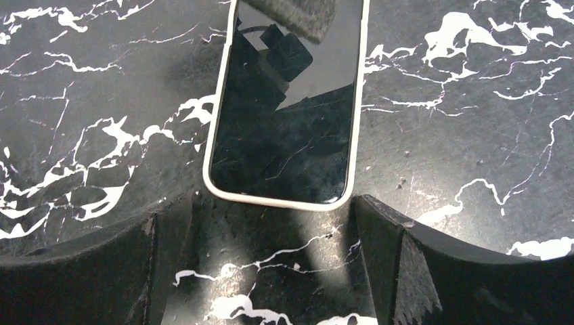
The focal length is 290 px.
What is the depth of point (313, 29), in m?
0.08
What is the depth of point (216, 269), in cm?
15.1
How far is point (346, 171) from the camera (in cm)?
15.7
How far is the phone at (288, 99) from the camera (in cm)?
16.3
